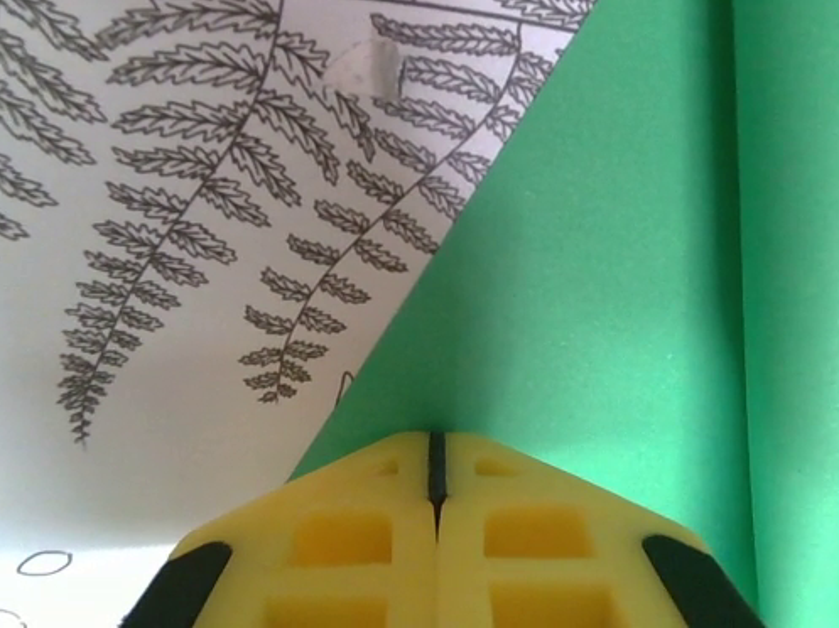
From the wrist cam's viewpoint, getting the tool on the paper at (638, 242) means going up.
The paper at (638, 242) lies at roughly eighty-four millimetres from the camera.
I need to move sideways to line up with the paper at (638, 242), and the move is twenty-six millimetres to the right.
